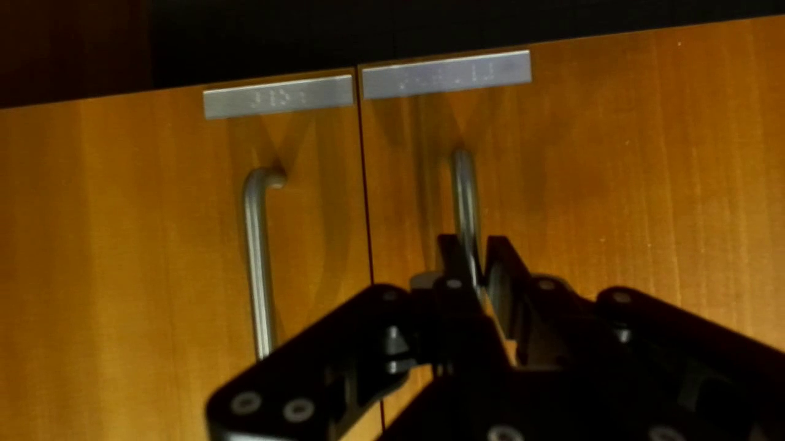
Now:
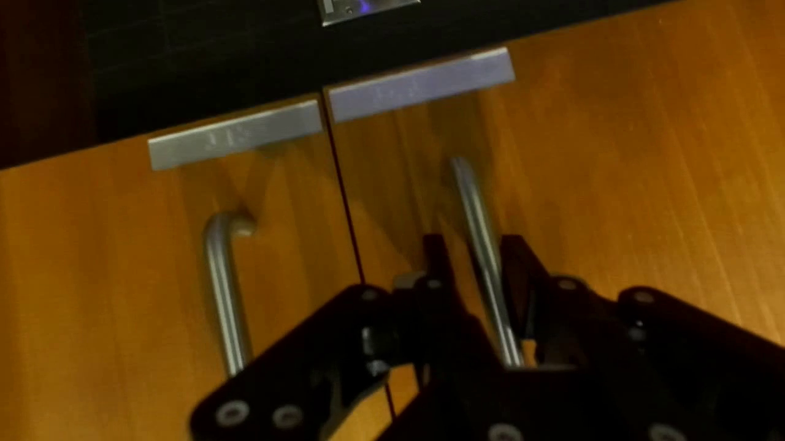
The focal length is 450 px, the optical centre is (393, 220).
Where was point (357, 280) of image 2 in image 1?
[364, 243]
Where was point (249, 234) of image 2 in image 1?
[280, 187]
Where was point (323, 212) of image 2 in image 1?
[344, 177]
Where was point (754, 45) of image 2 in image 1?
[764, 80]
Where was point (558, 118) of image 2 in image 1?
[563, 124]
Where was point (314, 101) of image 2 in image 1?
[349, 76]
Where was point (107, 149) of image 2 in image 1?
[167, 93]
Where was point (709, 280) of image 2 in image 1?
[663, 287]
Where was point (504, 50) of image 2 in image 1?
[526, 52]
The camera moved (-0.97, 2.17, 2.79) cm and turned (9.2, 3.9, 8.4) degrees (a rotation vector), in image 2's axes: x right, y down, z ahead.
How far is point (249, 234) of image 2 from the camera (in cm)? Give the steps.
In image 1: (280, 187)
Lens distortion: small
Without the rotation = (280, 187) rotated by (-9.2, -3.9, -8.4) degrees = (248, 279)
Disparity in y = 279 - 234 = 45 px
Pixels from centre = 279 - 220 = 59 px
Depth = (focal length * move down - pixels from centre * move ahead) / disparity = (450 * 2.17 - 59 * 2.79) / 45 = (976.5 - 164.61) / 45 = 811.89 / 45 = 18.0 cm
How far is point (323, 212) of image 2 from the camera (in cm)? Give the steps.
In image 1: (344, 177)
Lens distortion: small
Without the rotation = (344, 177) rotated by (-9.2, -3.9, -8.4) degrees = (312, 259)
Disparity in y = 259 - 212 = 47 px
Pixels from centre = 259 - 220 = 39 px
Depth = (focal length * move down - pixels from centre * move ahead) / disparity = (450 * 2.17 - 39 * 2.79) / 47 = (976.5 - 108.81) / 47 = 867.69 / 47 = 18.5 cm
